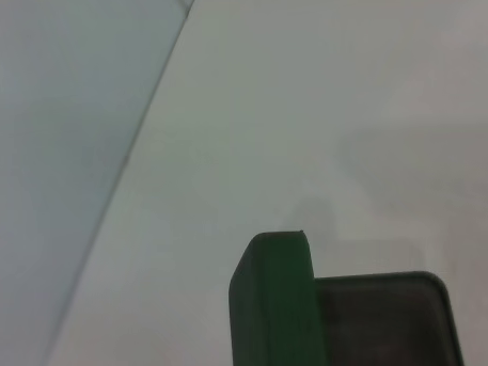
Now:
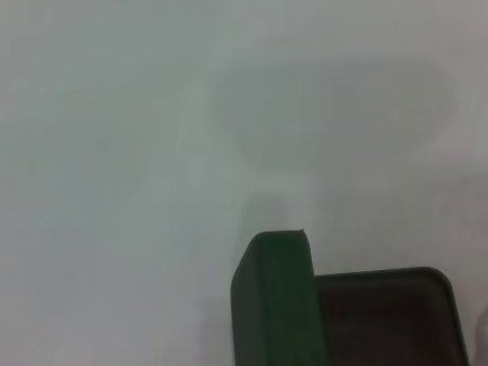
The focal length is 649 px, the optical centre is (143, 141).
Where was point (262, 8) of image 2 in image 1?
[487, 25]
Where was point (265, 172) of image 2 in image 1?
[463, 161]
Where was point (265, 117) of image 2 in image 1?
[472, 116]
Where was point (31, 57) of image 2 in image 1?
[261, 33]
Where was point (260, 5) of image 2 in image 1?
[485, 23]
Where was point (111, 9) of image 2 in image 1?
[342, 4]
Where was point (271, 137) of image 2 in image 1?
[475, 133]
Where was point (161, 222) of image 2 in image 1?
[358, 184]
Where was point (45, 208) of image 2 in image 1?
[253, 155]
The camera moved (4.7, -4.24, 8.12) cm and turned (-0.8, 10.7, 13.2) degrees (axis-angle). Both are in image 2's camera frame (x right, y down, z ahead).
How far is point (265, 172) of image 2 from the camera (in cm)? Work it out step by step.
In image 1: (463, 161)
Lens distortion: small
With the camera's turn undone = (463, 161) rotated by (0.8, -10.7, -13.2) degrees = (320, 96)
Shift in y = 96 − 172 = -76 px
Pixels from centre = 96 − 141 = -45 px
Depth = (focal length × move down − pixels from centre × move ahead) ÷ shift = (649 × (-4.24) − (-45) × 8.12) ÷ (-76) = (-2751.76 − (-365.4)) ÷ (-76) = -2386.36 ÷ (-76) = 31.4 cm
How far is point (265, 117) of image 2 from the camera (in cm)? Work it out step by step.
In image 1: (472, 116)
Lens distortion: small
With the camera's turn undone = (472, 116) rotated by (0.8, -10.7, -13.2) degrees = (319, 53)
Shift in y = 53 − 117 = -64 px
Pixels from centre = 53 − 141 = -88 px
Depth = (focal length × move down − pixels from centre × move ahead) ÷ shift = (649 × (-4.24) − (-88) × 8.12) ÷ (-64) = (-2751.76 − (-714.56)) ÷ (-64) = -2037.2 ÷ (-64) = 31.8 cm
